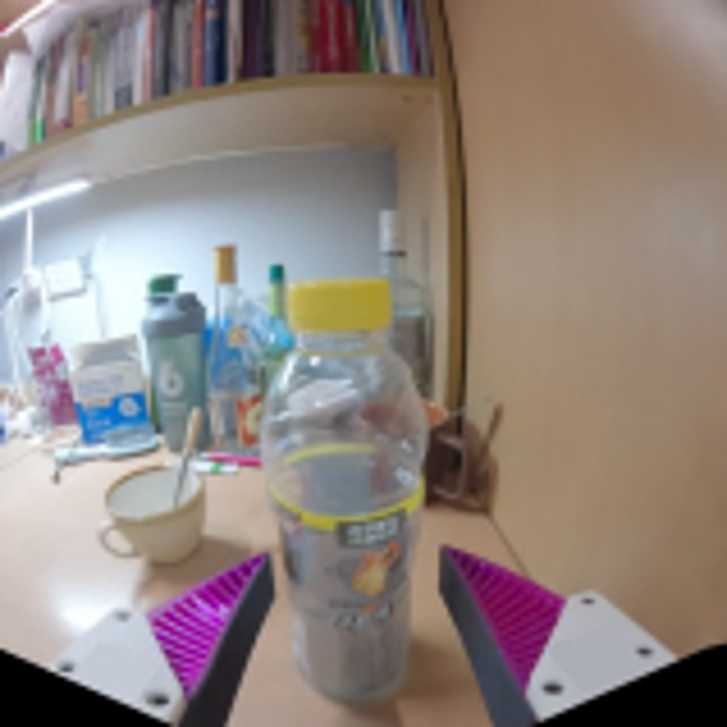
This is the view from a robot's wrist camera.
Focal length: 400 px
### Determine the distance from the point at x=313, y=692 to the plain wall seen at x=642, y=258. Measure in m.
0.321 m

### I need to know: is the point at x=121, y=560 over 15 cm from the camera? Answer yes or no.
yes

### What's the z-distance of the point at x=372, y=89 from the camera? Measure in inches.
15.3 in

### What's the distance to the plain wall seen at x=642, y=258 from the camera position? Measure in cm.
17.2 cm

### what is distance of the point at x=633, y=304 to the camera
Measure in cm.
18.5 cm

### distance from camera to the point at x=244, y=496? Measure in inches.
16.7 in

